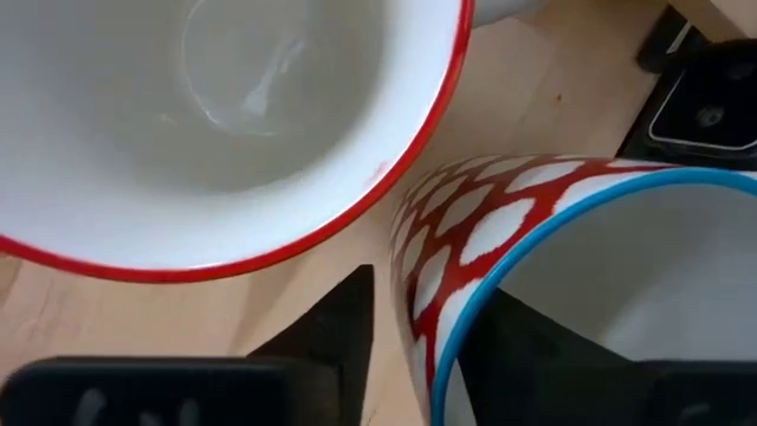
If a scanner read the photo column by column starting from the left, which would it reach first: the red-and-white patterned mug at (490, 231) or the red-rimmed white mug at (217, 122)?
The red-rimmed white mug
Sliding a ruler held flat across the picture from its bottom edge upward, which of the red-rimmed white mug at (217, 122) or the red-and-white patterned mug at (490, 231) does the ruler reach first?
The red-and-white patterned mug
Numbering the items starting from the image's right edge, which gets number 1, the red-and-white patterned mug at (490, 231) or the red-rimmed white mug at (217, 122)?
The red-and-white patterned mug
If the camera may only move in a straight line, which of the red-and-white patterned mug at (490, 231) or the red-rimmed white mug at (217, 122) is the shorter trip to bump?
The red-and-white patterned mug
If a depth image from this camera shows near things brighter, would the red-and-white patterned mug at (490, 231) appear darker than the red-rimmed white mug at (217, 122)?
No
